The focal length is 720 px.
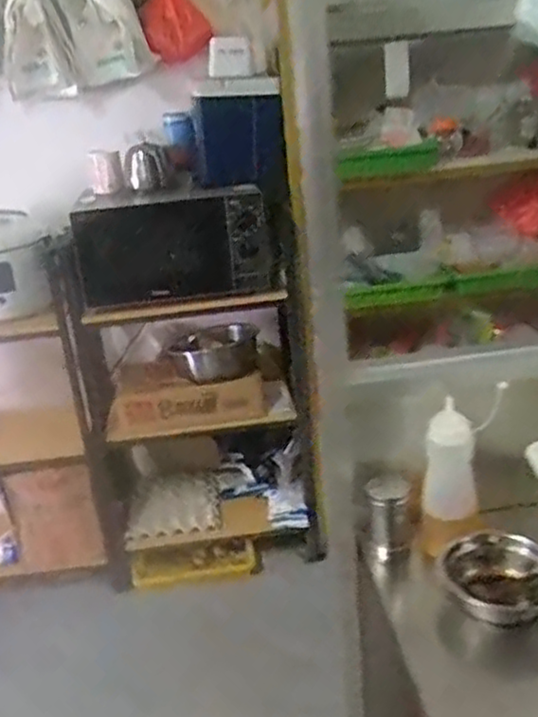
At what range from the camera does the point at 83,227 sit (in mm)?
1821

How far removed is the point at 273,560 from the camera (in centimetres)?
228.3

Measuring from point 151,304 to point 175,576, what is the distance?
32.11 inches

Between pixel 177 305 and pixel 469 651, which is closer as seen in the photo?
pixel 469 651

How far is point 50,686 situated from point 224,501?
0.69m

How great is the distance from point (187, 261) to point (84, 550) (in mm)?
924

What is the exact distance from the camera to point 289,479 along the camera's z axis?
221.4 centimetres

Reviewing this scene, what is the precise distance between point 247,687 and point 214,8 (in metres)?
1.84

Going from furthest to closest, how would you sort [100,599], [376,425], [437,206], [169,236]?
1. [100,599]
2. [169,236]
3. [437,206]
4. [376,425]

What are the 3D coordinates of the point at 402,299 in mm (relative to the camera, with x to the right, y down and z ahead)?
(308, -137, 1673)

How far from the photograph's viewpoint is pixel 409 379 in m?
1.07

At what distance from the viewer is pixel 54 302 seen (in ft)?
6.04

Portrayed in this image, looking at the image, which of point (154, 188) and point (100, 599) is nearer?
point (154, 188)

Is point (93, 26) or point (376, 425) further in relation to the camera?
point (93, 26)

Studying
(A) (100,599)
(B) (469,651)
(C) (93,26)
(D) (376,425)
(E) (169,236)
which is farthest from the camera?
(A) (100,599)

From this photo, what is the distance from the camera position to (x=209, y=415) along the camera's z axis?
1979 millimetres

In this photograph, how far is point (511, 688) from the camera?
90.5 centimetres

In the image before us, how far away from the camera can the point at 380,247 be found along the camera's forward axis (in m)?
1.73

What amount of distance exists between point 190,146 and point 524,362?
1.03 m

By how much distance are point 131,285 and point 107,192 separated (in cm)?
27.4

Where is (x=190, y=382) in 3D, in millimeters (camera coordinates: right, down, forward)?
(-217, 65, 1987)

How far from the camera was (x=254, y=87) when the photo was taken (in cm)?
163.2

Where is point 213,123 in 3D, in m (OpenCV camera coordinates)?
(-0.134, -0.565, 1.711)
